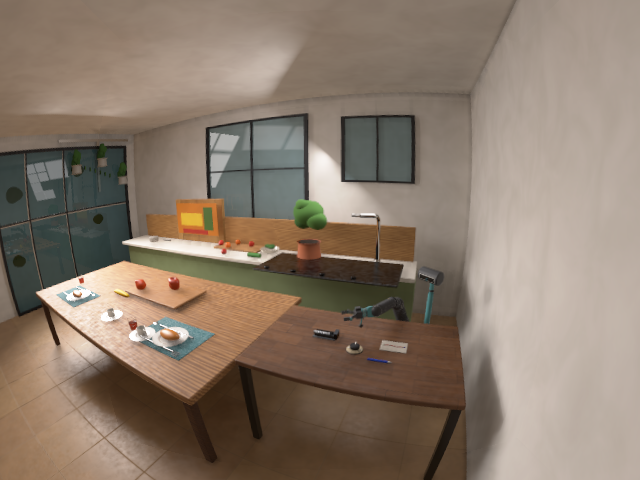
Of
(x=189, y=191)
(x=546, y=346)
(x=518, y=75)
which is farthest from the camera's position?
(x=189, y=191)

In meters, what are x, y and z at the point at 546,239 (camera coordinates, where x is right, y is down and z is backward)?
(1.043, -0.002, -1.065)

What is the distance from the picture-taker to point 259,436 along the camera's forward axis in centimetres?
187.7

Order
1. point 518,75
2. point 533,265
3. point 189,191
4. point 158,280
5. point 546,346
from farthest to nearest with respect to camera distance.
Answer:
point 189,191
point 158,280
point 518,75
point 533,265
point 546,346

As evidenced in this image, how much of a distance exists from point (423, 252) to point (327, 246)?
4.270ft

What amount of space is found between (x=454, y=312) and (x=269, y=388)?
2.74 metres

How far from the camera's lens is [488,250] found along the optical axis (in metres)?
2.27

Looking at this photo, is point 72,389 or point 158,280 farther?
point 158,280

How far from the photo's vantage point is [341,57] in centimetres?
232.9

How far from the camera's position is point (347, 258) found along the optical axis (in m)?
3.60

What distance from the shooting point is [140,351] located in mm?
1749

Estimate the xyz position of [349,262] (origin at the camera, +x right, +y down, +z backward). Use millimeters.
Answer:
(336, 257, -3315)

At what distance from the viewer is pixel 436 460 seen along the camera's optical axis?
137.4cm

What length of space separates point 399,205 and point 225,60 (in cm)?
272.2

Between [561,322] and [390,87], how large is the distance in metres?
3.26

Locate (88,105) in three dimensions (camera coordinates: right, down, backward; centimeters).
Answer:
(-299.5, -174.0, -266.0)

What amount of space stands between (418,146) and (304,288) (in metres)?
2.30

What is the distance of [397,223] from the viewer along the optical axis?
381.7 cm

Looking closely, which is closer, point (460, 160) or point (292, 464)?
point (292, 464)

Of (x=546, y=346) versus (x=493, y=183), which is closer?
(x=546, y=346)

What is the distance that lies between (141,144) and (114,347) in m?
5.09

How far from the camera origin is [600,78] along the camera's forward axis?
0.51 meters

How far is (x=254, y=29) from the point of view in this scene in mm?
1709
